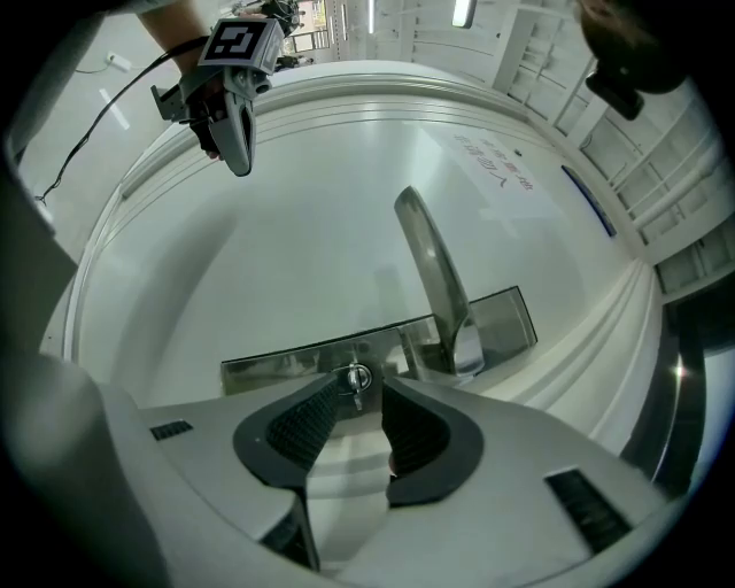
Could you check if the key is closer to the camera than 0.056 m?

No

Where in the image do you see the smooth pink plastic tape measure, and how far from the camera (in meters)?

I can't spot any smooth pink plastic tape measure.

